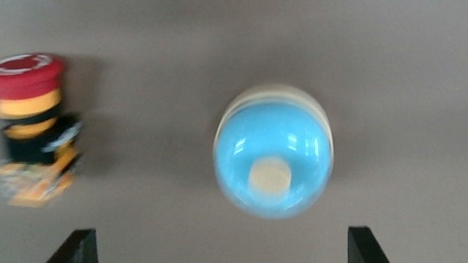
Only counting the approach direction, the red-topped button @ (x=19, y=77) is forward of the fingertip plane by 2 inches.
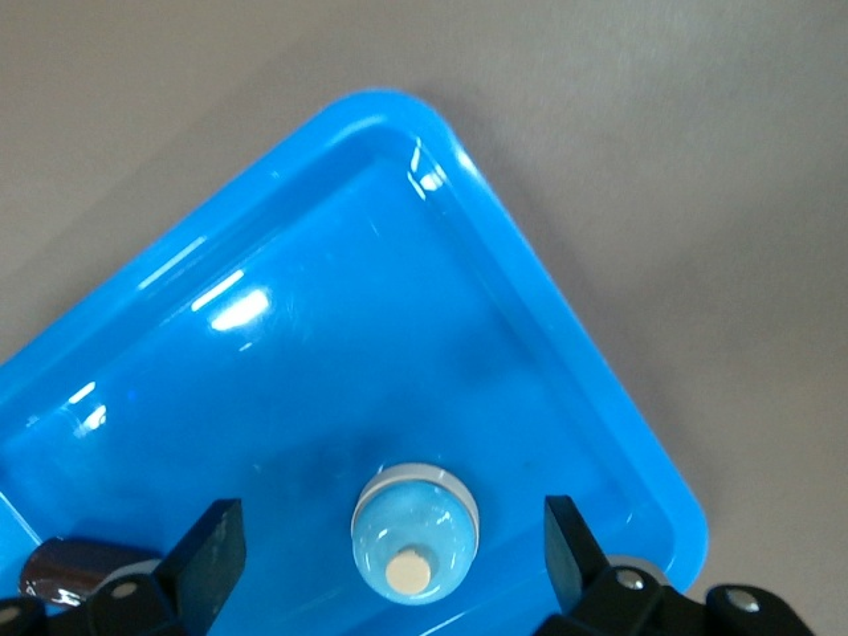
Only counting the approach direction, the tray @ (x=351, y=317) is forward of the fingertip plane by 4 inches.
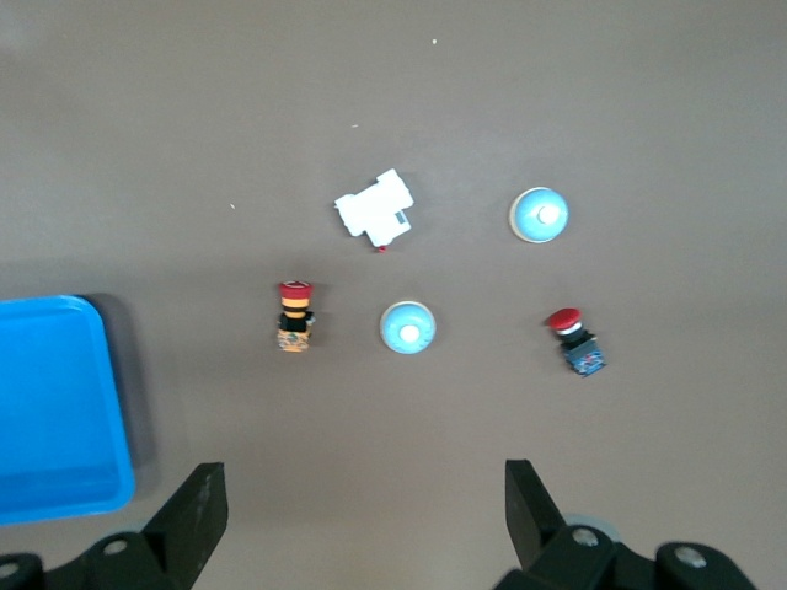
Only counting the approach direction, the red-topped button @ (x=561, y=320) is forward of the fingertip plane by 15 inches.
